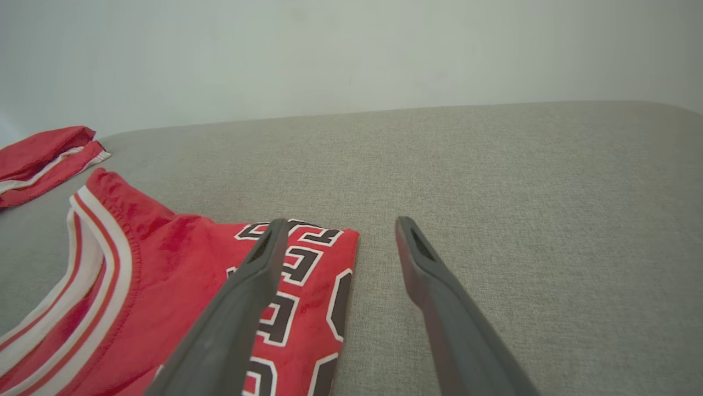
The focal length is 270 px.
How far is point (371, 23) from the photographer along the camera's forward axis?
47.6cm

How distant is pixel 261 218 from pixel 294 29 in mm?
445

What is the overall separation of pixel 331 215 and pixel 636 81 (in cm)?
62.8

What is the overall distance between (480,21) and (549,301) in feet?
1.609

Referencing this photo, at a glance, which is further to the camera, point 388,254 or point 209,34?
point 209,34

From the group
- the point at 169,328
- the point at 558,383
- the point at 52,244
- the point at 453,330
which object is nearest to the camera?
the point at 453,330

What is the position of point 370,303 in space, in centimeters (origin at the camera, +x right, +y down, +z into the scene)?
(1.2, 5.7, 17.5)

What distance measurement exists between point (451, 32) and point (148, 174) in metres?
0.528

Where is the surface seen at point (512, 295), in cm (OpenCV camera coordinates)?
(10.0, 4.9, 16.5)

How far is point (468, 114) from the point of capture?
0.348 m

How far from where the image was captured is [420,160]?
27.2 centimetres

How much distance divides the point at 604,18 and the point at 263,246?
0.638 metres

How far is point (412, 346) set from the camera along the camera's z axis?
15.5cm

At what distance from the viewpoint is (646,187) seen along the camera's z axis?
8.23 inches

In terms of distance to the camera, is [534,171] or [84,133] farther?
[84,133]

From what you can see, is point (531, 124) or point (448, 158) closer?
point (448, 158)

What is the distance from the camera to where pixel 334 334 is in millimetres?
151

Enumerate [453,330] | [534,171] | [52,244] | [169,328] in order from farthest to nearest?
1. [52,244]
2. [534,171]
3. [169,328]
4. [453,330]

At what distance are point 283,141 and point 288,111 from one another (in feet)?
0.992

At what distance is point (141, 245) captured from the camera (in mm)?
188

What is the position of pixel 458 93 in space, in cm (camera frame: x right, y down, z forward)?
(21.1, -24.7, 52.8)

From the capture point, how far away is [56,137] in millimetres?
422

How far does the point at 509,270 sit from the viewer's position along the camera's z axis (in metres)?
0.176
